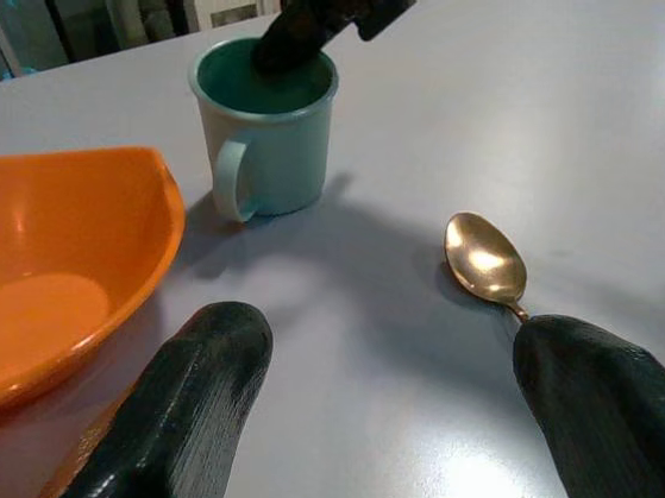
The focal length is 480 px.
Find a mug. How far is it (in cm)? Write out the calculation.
Pixel: (264, 124)
Endpoints: (205, 137), (330, 112)
Span in the image = sqrt((330 - 205)**2 + (137 - 112)**2) = 127 px
True span ~ 7.3 cm
Distance from the camera = focal length * true span / span in the image = 480 * 7.3 / 127 = 27.6 cm
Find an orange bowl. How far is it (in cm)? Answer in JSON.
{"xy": [52, 250], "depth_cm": 25.8}
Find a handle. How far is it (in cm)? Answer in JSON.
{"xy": [637, 452], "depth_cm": 6.4}
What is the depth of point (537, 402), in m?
0.096
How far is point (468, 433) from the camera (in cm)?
19.3
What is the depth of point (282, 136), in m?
0.261
